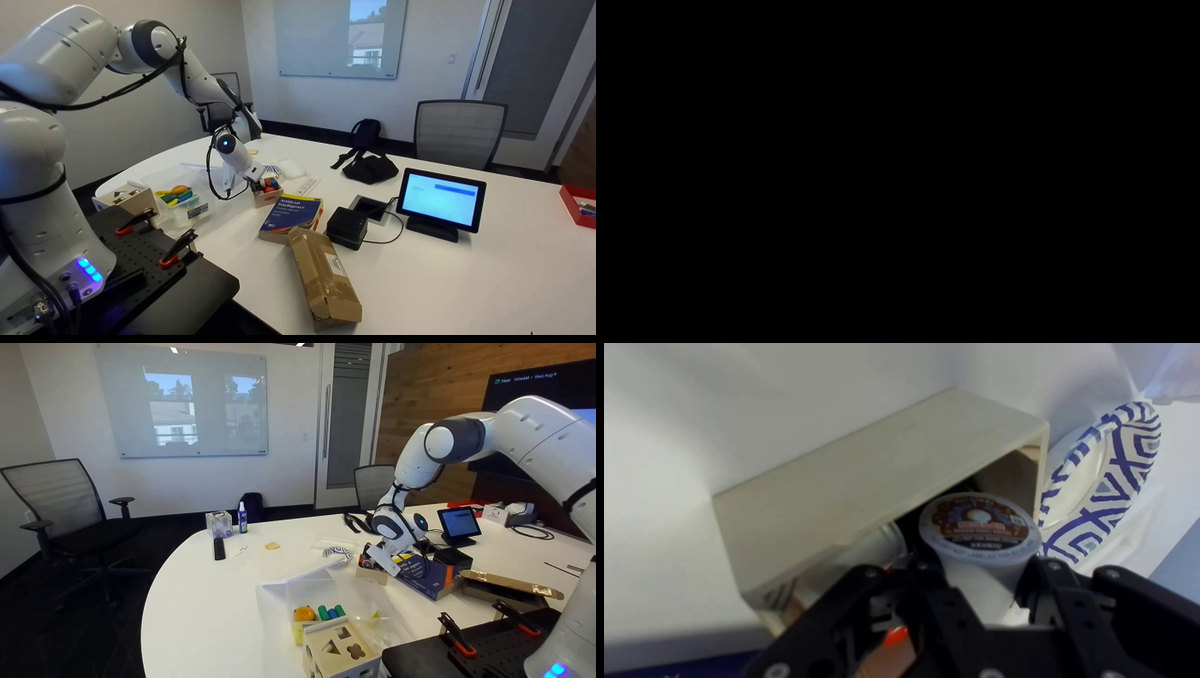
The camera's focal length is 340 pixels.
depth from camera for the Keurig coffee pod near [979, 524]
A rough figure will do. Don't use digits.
six inches
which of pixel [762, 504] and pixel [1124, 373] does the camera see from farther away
pixel [1124, 373]
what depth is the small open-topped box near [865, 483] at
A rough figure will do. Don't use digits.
five inches
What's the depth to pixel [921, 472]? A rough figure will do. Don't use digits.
five inches
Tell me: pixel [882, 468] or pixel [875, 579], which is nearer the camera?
pixel [875, 579]
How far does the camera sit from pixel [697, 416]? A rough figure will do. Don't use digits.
five inches
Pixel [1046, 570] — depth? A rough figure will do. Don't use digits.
five inches
